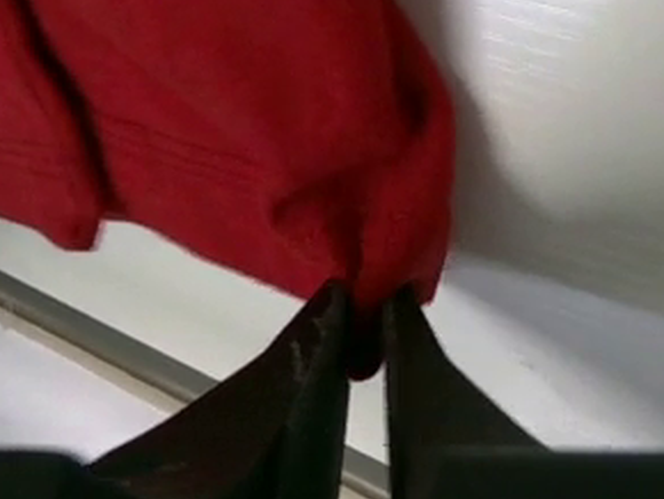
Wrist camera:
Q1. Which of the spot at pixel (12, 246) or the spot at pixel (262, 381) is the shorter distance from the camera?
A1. The spot at pixel (262, 381) is closer to the camera.

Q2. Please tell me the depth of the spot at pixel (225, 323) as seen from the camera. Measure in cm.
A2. Maybe 22.6 centimetres.

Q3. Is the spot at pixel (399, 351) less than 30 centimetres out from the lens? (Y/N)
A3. Y.

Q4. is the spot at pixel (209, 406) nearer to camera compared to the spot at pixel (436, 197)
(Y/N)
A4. Y.

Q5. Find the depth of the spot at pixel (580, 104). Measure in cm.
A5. Approximately 11.6 centimetres.

